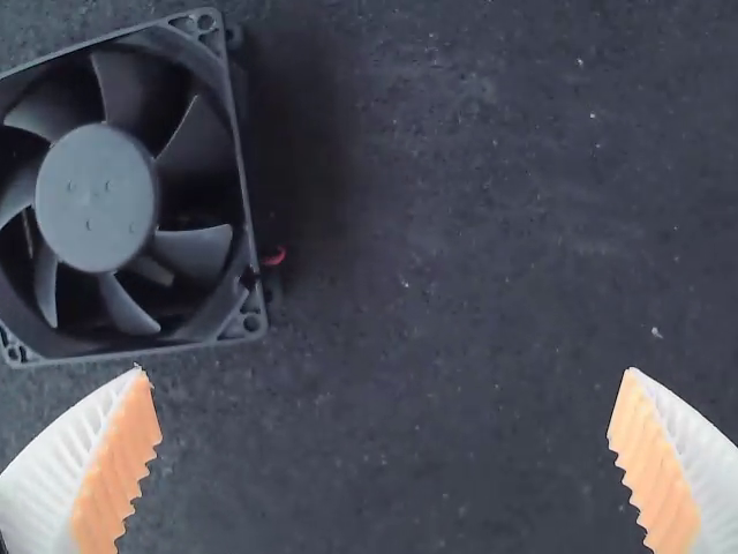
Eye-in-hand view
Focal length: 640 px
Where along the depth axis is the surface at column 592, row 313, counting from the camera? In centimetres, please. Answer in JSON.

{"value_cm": 20.9}

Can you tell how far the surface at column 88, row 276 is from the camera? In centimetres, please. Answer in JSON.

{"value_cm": 17.8}

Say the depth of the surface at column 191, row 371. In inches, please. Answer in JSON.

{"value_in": 8.3}

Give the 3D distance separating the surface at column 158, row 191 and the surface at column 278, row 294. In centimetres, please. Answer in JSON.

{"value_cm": 5.7}

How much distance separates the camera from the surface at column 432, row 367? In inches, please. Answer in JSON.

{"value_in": 8.4}

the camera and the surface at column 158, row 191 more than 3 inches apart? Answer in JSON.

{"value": true}

